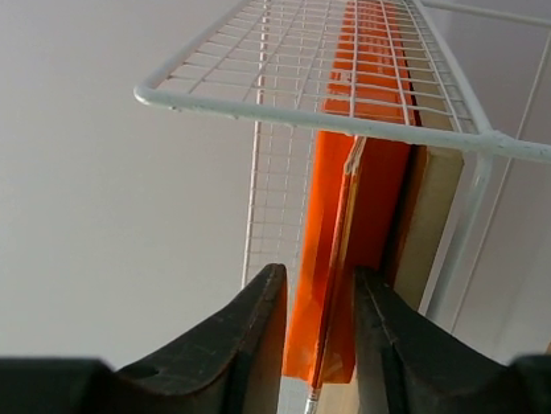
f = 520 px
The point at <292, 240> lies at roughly 0.38 m from the camera.
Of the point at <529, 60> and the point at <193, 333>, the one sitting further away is the point at <529, 60>.
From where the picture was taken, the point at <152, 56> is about 0.33 m away.
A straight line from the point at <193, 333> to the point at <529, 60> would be 0.28 m long.
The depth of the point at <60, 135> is 0.37 m.
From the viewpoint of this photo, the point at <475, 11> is 0.27 m away.
